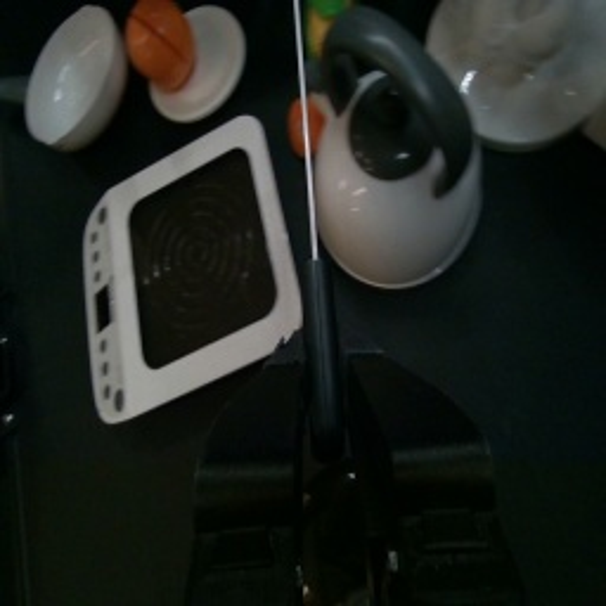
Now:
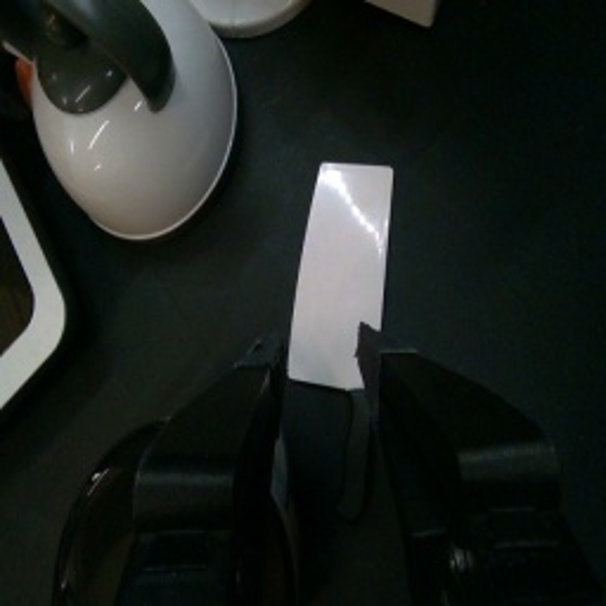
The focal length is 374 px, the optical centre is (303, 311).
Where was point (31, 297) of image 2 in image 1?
[274, 292]
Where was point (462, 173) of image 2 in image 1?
out of view
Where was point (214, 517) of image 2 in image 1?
on the gripper
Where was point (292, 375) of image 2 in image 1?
hidden
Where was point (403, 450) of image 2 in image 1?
on the gripper
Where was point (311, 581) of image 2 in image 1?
out of view
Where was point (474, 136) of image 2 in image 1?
out of view
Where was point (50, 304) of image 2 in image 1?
[289, 306]
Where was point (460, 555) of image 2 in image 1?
on the gripper
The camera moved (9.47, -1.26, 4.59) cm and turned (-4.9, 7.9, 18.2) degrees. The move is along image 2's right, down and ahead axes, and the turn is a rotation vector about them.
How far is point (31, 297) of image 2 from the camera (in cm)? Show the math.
In image 1: (274, 292)
Lens distortion: small
Without the rotation = (274, 292) rotated by (4.9, -7.9, -18.2) degrees = (212, 278)
Parallax in x = 212 − 31 = 181 px
Pixels from centre = 212 − 303 = -91 px
Depth = (focal length × move right − pixels from centre × move ahead) / parallax = (374 × 9.47 − (-91) × 4.59) / 181 = (3541.78 − (-417.69)) / 181 = 3959.47 / 181 = 21.9 cm
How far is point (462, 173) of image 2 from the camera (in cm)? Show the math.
In image 1: out of view, so can't triangulate
Depth by eye ≈ 21.6 cm
